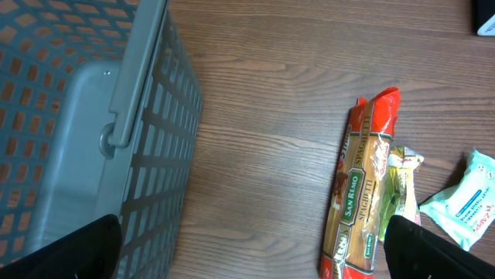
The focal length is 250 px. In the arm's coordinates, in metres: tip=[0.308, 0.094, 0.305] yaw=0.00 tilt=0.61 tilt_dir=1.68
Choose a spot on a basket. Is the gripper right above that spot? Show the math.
Basket: pixel (102, 100)
Going straight down, the gripper lands at: (261, 190)
Error right in the image ≈ -0.273 m
Error up in the image ≈ 0.147 m
Image right, in the arm's axes = (cos(yaw), sin(yaw)) = (cos(0.00), sin(0.00)) = (1.000, 0.000)
Image up, in the arm's axes = (-sin(yaw), cos(yaw)) = (0.000, 1.000)
Move = error right · image right + error up · image up = -0.273 · (1.000, 0.000) + 0.147 · (0.000, 1.000) = (-0.273, 0.147) m
Goal = tip + move = (0.308, 0.094) + (-0.273, 0.147) = (0.035, 0.241) m
Distance to move = √((-0.273)² + 0.147²) = 0.310 m
Lined up (within 0.02 m)? 0.310 ≥ 0.02, so no
